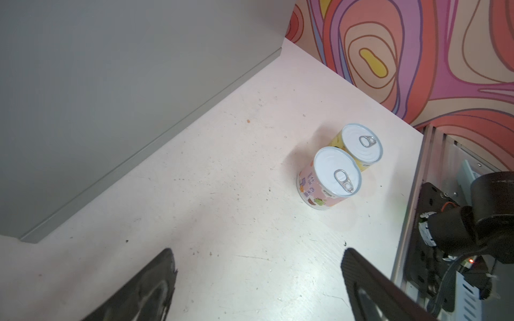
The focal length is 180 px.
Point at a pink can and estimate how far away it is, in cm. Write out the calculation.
Position in the image: (329, 179)
Endpoints: (299, 193), (355, 161)
Apparent size = sqrt((355 - 299)**2 + (193 - 161)**2) = 64 px
Real size ~ 9.5 cm
Distance = focal length * real size / apparent size = 180 * 9.5 / 64 = 26.7 cm
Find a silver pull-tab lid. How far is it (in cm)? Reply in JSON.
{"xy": [345, 183], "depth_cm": 25.3}
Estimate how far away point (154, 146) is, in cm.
26.7
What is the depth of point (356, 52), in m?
0.49
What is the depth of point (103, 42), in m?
0.15
